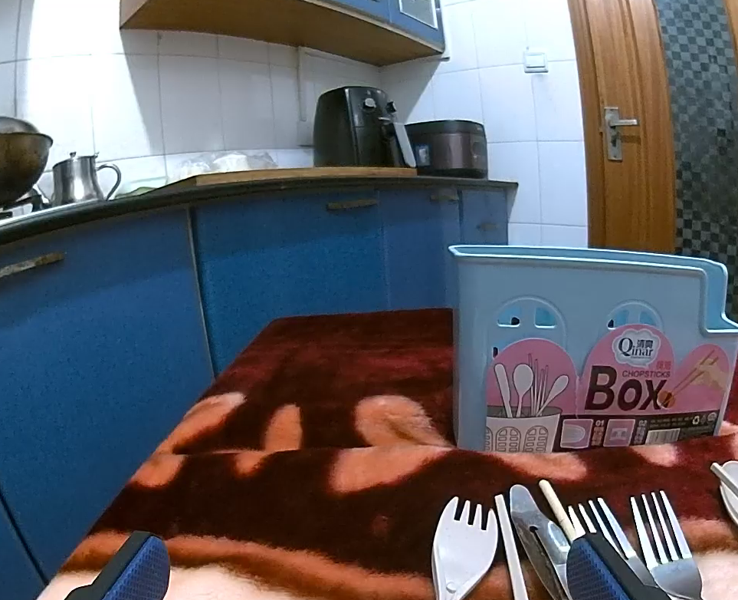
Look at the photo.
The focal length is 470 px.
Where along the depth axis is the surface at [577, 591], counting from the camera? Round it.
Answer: Roughly 9 cm.
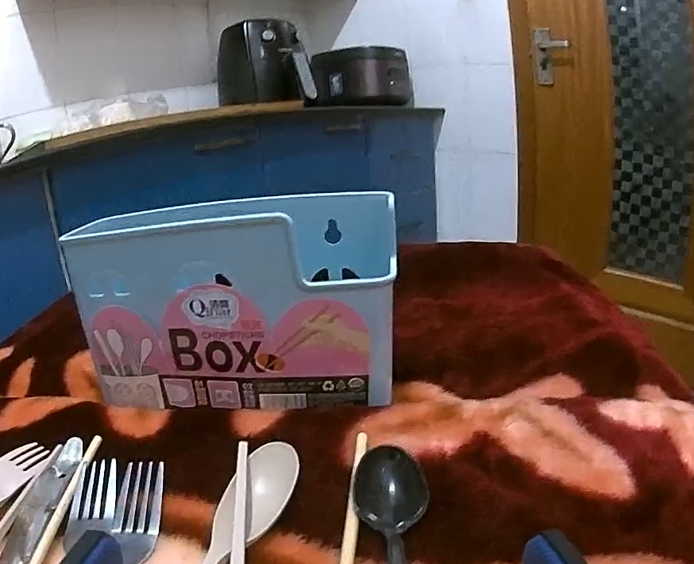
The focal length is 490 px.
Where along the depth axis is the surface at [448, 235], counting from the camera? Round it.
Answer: Roughly 168 cm.
